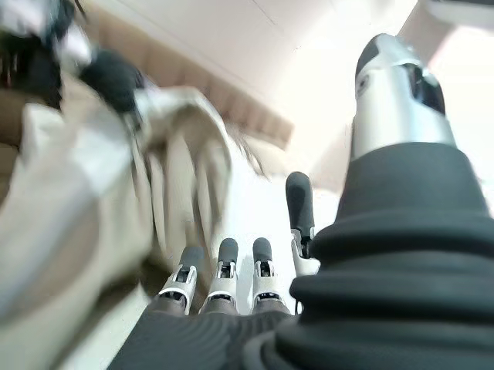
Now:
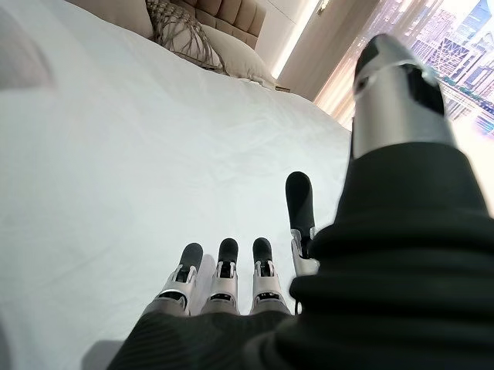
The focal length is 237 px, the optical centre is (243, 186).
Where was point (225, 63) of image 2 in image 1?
[262, 165]
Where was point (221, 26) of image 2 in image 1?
[261, 137]
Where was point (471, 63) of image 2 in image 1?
out of view
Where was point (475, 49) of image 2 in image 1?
out of view
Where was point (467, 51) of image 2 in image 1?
out of view
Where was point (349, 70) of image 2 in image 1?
hidden
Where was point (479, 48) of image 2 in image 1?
out of view
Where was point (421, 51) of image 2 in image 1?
hidden
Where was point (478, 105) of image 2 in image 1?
out of view
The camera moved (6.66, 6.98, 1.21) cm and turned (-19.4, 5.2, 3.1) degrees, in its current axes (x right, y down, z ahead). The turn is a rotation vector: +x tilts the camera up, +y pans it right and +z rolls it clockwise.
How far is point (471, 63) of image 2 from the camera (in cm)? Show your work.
Match in image 1: out of view, so can't triangulate
Depth by eye: about 158.3 cm
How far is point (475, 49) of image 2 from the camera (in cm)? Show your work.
Match in image 1: out of view, so can't triangulate
Depth by eye: about 155.3 cm
